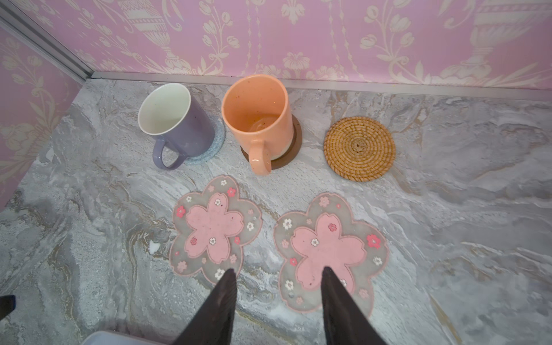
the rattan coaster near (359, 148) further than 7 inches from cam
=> yep
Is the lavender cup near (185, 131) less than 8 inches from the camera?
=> nope
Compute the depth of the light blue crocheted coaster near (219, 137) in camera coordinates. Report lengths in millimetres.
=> About 361 millimetres.
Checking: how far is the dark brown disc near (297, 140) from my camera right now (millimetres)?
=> Depth: 327 millimetres.
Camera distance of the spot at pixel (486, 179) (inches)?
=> Its depth is about 10.5 inches.
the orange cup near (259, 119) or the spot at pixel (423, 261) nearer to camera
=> The spot at pixel (423, 261) sits closer.
